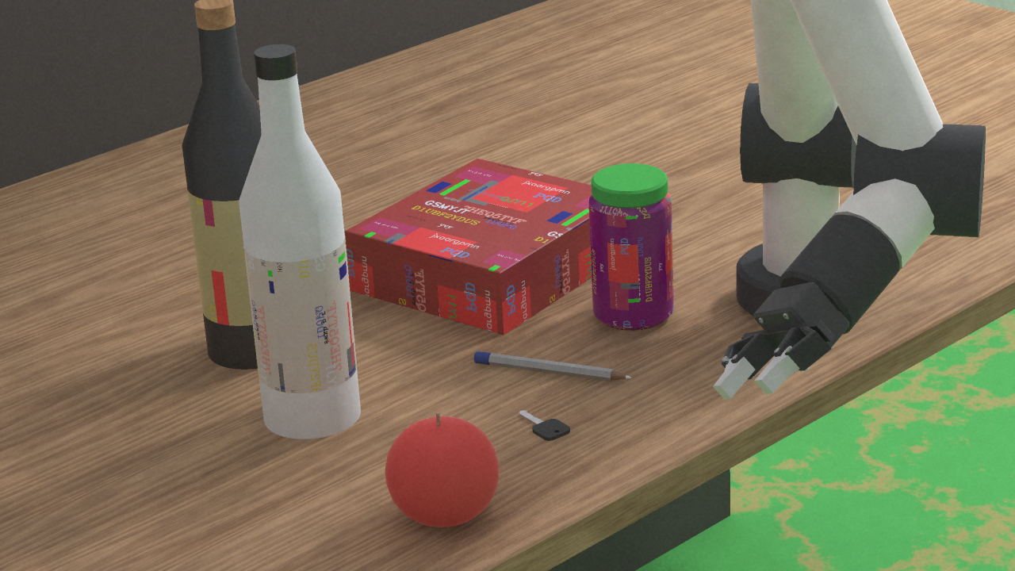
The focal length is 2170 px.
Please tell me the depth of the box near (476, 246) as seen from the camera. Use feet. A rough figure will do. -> ~6 feet.
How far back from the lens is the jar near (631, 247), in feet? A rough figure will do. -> ~6 feet.
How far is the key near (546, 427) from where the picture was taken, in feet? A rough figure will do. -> ~5 feet.
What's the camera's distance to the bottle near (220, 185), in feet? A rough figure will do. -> ~6 feet.
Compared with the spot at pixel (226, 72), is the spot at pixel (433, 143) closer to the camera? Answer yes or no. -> No.
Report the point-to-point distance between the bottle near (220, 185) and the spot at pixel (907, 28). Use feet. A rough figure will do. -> ~3 feet.
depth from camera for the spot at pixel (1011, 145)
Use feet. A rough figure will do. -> ~7 feet.
